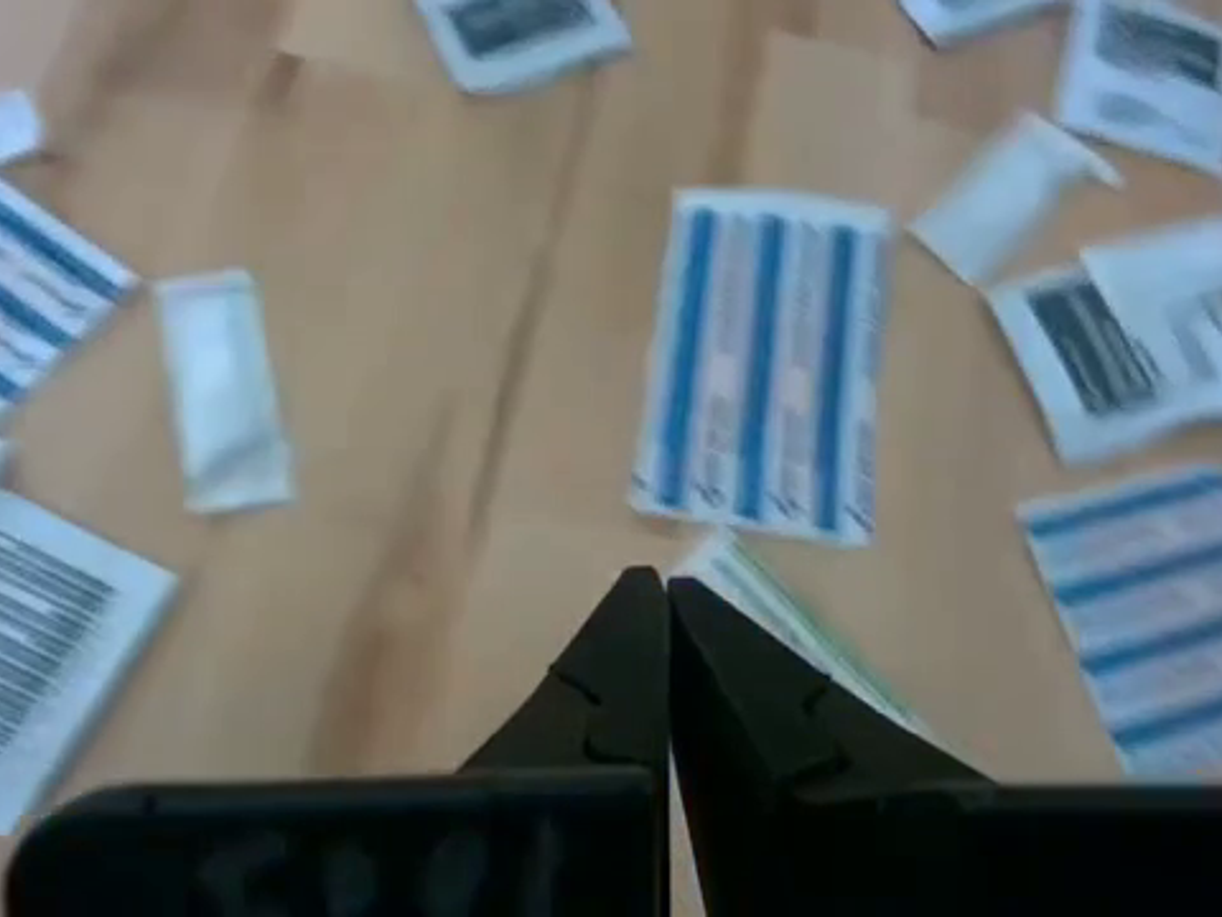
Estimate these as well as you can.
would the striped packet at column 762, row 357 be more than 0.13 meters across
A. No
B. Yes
A
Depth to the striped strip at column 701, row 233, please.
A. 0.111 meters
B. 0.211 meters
B
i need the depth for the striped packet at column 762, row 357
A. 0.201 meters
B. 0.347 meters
A
